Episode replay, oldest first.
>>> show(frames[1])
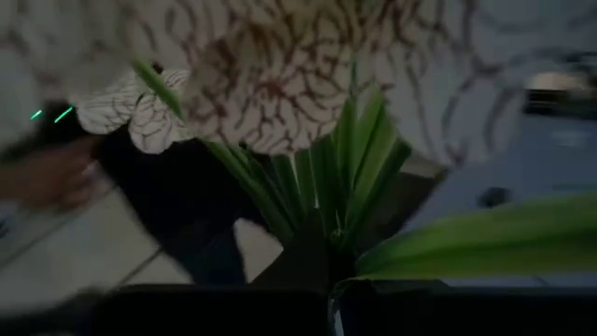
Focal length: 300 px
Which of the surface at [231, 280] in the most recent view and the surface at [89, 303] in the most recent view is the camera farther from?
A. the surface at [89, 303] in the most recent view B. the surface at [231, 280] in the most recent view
B
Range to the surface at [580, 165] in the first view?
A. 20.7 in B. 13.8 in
A
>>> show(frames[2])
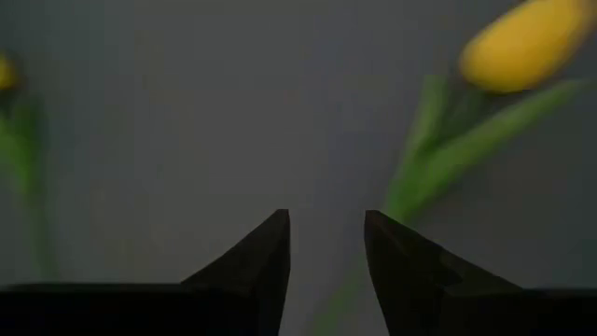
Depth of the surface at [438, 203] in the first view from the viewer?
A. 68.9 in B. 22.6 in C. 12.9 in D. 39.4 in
B
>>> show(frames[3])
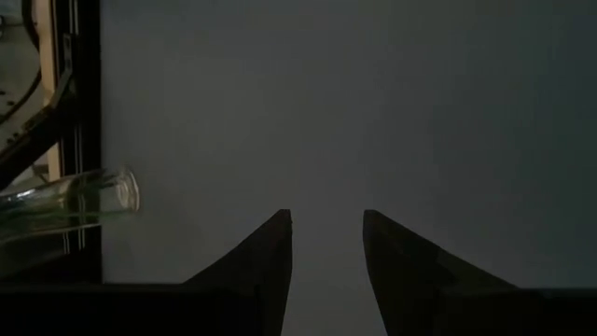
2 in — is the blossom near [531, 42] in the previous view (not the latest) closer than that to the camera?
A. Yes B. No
B
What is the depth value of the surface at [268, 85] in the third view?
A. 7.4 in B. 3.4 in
A
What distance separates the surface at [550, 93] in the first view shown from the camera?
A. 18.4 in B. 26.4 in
B
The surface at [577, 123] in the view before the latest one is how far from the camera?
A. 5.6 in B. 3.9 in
A
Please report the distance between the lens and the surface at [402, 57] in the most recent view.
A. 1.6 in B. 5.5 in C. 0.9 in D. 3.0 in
B
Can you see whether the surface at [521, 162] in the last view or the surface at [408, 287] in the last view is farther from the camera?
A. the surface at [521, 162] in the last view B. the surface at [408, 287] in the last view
A
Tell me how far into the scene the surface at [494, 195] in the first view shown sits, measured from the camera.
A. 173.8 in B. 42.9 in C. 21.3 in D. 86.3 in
C
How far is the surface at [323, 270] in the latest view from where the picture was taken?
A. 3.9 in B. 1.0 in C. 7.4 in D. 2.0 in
C
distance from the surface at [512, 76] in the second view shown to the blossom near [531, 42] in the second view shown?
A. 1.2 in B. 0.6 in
B
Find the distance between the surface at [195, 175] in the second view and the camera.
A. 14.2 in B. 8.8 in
B
